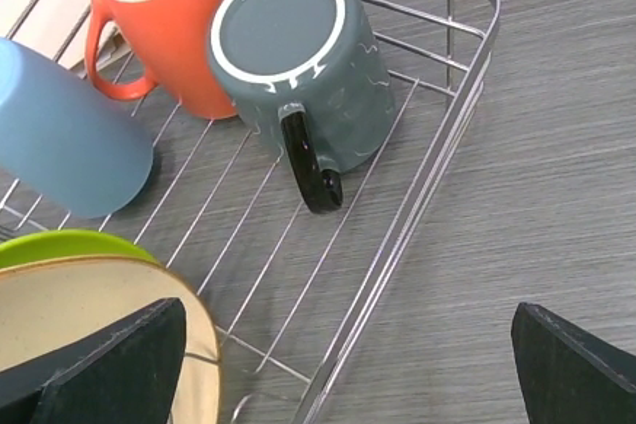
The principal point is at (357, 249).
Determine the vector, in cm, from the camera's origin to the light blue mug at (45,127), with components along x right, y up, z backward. (-16.3, 6.4, -29.6)
